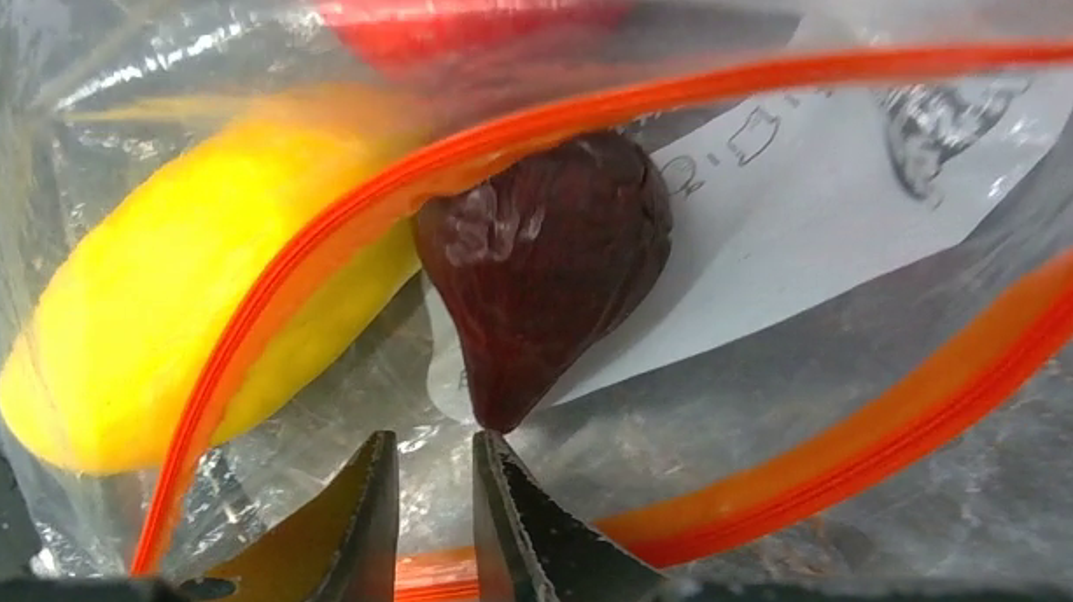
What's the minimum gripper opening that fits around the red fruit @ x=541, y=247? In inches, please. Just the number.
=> 1.7
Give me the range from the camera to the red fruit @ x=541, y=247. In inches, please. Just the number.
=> 5.4
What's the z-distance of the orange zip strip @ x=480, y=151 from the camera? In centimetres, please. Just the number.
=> 13.7
